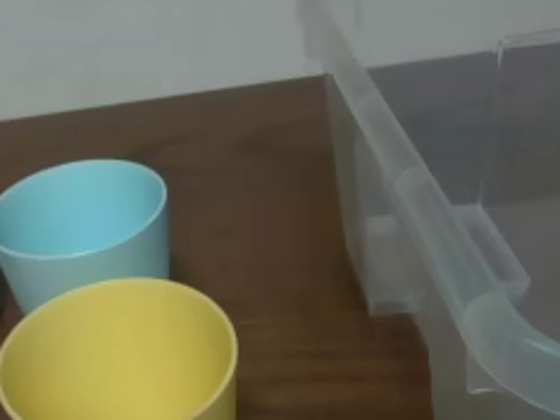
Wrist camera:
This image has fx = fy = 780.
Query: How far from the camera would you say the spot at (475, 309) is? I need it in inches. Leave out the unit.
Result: 7
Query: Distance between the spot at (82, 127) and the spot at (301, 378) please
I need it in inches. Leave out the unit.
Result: 12
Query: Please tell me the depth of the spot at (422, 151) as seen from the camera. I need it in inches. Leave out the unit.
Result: 16
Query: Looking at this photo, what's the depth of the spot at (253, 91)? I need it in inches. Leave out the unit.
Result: 24
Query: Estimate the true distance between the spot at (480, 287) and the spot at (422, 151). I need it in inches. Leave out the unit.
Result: 9
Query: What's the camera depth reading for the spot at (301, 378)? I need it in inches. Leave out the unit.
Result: 13
